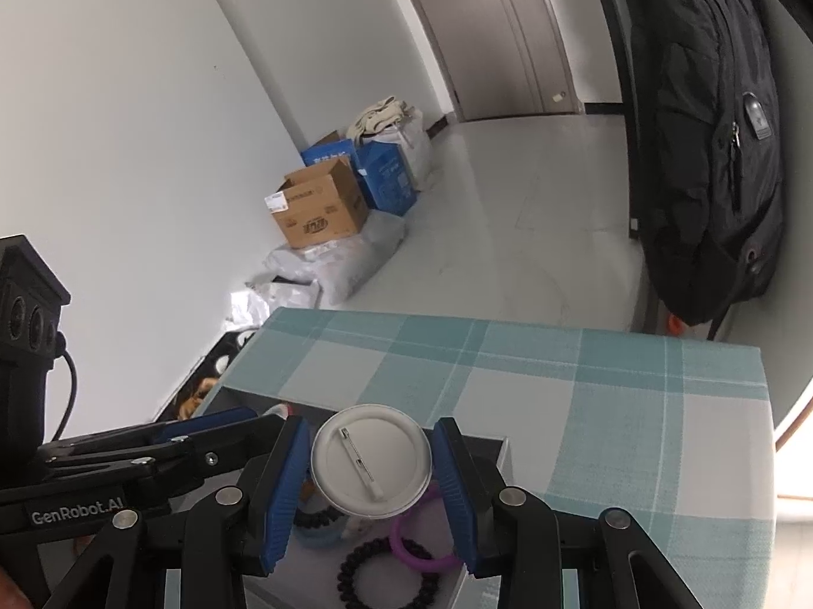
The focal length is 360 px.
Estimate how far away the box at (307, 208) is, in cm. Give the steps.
Real size: about 29.5 cm
Endpoints: (275, 221), (359, 189)
Apparent size = sqrt((359 - 275)^2 + (221 - 189)^2) = 90 px
Distance from the camera = focal length * real size / apparent size = 360 * 29.5 / 90 = 118.0 cm
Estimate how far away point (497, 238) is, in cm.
107.0
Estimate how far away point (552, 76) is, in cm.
158.7
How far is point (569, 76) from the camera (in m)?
1.524
